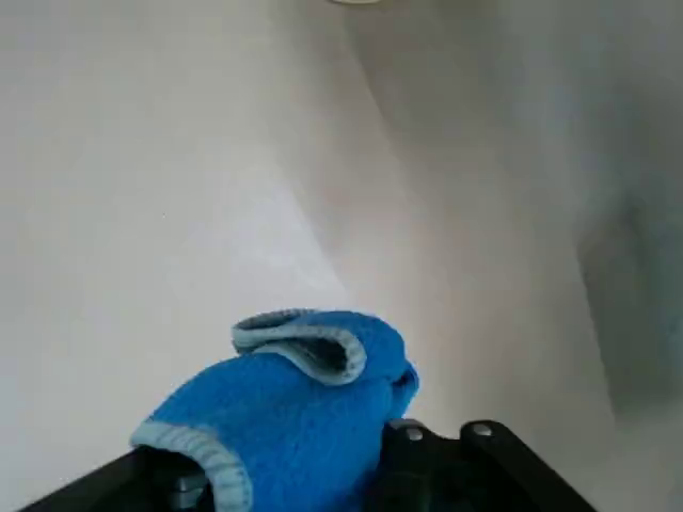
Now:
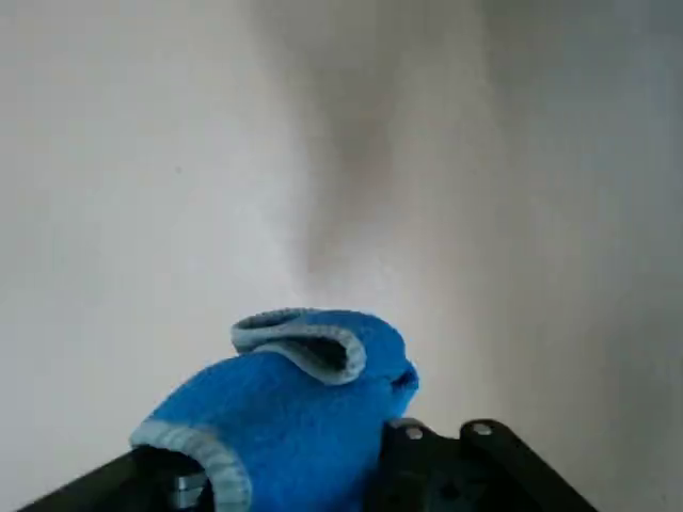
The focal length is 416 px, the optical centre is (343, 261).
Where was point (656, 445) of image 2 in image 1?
[561, 394]
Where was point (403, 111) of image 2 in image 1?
[309, 160]
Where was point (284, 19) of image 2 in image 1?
[211, 106]
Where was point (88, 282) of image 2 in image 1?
[91, 311]
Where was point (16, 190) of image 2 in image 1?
[30, 248]
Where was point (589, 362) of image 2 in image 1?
[492, 333]
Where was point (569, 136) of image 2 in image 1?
[437, 163]
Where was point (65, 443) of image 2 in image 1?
[87, 442]
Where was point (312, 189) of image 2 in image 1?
[251, 224]
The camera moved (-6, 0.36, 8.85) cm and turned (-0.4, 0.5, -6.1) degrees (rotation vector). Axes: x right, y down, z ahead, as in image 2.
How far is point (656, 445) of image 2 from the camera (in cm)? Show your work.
Match in image 1: (561, 394)
Lens distortion: small
Without the rotation = (561, 394) rotated by (0.4, -0.5, 6.1) degrees = (541, 412)
Shift in x = 541 - 656 = -115 px
Pixels from centre = 541 - 343 = 198 px
Depth = (focal length * move right - pixels from centre * move ahead) / shift = (416 * (-6) - 198 * 8.85) / (-115) = (-2496 - 1752.3) / (-115) = -4248.3 / (-115) = 36.9 cm
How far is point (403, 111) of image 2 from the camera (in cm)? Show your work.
Match in image 1: (309, 160)
Lens distortion: small
Without the rotation = (309, 160) rotated by (0.4, -0.5, 6.1) degrees = (316, 154)
Shift in x = 316 - 403 = -87 px
Pixels from centre = 316 - 343 = -27 px
Depth = (focal length * move right - pixels from centre * move ahead) / shift = (416 * (-6) - (-27) * 8.85) / (-87) = (-2496 - (-238.95)) / (-87) = -2257.05 / (-87) = 25.9 cm
